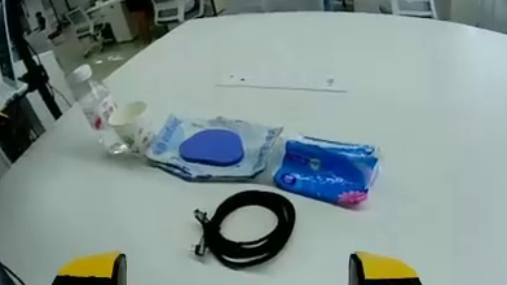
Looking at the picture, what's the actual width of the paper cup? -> Roughly 5.7cm
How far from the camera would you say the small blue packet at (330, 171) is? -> Roughly 34.8cm
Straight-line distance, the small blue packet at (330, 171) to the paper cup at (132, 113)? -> Roughly 34.1cm
